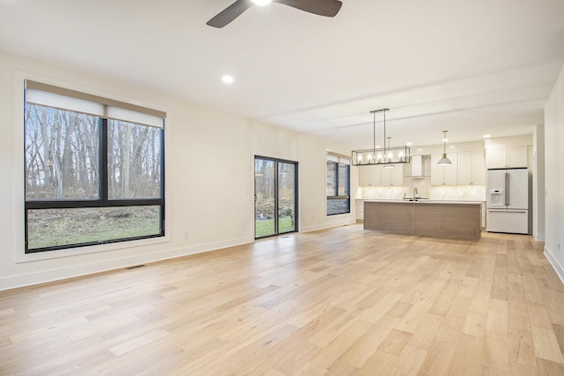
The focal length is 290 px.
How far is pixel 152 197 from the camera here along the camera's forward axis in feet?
15.6

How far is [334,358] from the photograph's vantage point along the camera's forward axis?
1.90 m

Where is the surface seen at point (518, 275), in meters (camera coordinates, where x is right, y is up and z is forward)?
(3.15, -1.17, 3.79)

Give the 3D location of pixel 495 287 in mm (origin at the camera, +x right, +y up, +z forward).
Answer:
(2466, -1160, 3288)

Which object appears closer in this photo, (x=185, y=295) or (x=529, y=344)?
(x=529, y=344)

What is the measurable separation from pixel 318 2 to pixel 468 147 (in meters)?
8.45

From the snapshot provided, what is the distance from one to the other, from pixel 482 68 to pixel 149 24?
393 cm

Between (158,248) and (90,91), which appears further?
(158,248)

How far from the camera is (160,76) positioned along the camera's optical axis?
402 cm

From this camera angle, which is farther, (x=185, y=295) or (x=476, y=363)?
(x=185, y=295)

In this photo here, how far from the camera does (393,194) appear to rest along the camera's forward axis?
33.4 ft

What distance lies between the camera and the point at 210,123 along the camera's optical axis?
561 cm

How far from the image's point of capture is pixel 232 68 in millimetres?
3788

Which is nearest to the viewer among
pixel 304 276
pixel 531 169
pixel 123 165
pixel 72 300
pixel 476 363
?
pixel 476 363

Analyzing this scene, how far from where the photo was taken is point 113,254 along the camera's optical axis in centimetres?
422

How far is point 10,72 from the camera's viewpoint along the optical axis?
3.42 m

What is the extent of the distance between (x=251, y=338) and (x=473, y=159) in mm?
8906

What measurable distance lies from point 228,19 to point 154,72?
2.07 metres

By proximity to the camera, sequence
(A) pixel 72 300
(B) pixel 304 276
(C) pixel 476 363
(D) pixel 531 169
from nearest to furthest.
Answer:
(C) pixel 476 363
(A) pixel 72 300
(B) pixel 304 276
(D) pixel 531 169

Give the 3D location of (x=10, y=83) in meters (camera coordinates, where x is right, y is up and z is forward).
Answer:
(-3.18, 1.23, 3.42)

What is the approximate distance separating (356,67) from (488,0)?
60.0 inches

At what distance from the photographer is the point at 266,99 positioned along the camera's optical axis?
5.05m

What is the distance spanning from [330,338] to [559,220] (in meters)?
3.83
